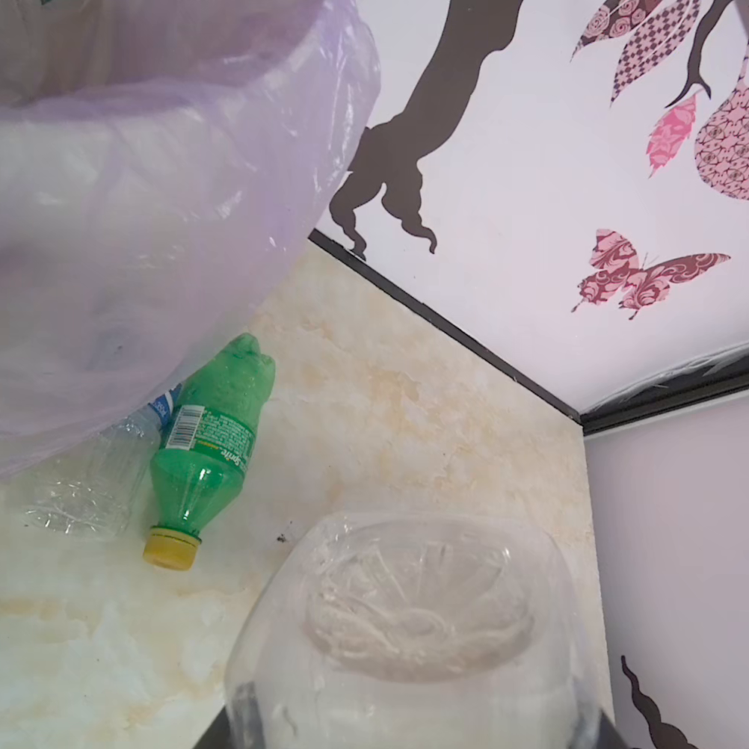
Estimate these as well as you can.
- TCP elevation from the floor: 29.0 cm
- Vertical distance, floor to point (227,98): 30.0 cm
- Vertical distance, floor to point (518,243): 12.0 cm
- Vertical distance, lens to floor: 36.7 cm
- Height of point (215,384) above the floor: 5.1 cm
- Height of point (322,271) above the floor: 0.0 cm
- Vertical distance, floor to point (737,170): 33.2 cm
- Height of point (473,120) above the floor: 17.4 cm
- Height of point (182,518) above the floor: 4.0 cm
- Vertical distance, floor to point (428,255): 3.4 cm
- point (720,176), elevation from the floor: 31.8 cm
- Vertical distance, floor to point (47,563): 0.0 cm
